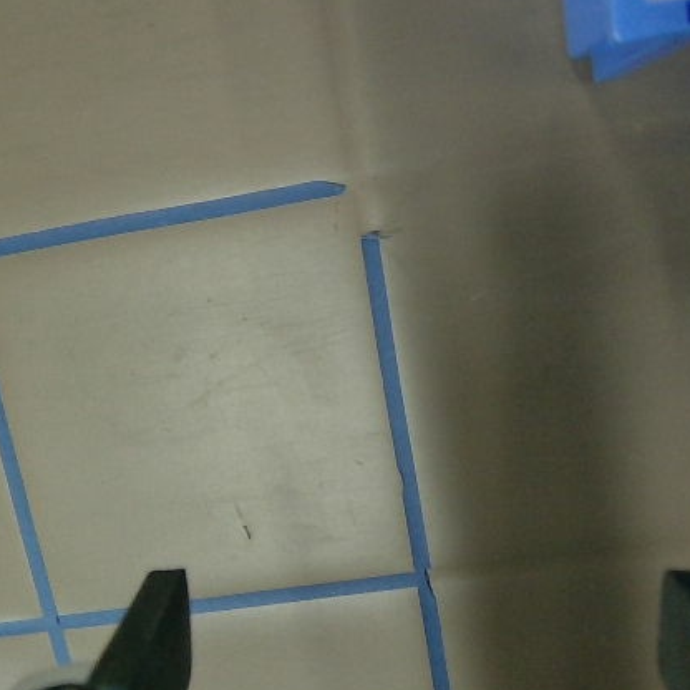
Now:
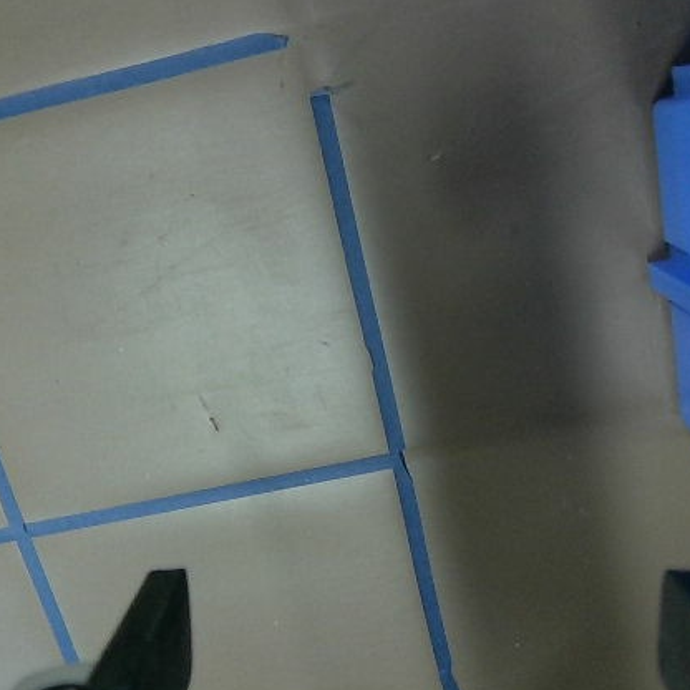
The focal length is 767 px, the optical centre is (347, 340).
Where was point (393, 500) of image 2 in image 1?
[416, 618]
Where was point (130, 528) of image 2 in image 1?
hidden
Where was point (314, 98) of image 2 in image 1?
[364, 240]
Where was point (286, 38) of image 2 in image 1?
[342, 187]
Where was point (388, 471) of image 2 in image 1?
[413, 590]
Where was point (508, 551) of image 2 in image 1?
[526, 679]
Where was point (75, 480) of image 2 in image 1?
[111, 576]
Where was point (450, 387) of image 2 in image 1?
[477, 514]
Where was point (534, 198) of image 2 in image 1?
[566, 342]
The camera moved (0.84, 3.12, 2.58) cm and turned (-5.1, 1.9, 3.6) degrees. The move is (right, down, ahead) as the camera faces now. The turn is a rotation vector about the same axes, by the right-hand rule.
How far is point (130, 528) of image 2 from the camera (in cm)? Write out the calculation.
Same point in image 1: hidden, so can't triangulate
Depth: about 47.7 cm
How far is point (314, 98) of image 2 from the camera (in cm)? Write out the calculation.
Same point in image 1: (364, 240)
Lens distortion: small
Corrected for the turn = (364, 240) rotated by (5.1, -1.9, -3.6) degrees = (330, 170)
Disparity in y = 170 - 98 = 72 px
Pixels from centre = 170 - 340 = -170 px
Depth = (focal length * move down - pixels from centre * move ahead) / disparity = (767 * 3.12 - (-170) * 2.58) / 72 = (2393.04 - (-438.6)) / 72 = 2831.64 / 72 = 39.3 cm
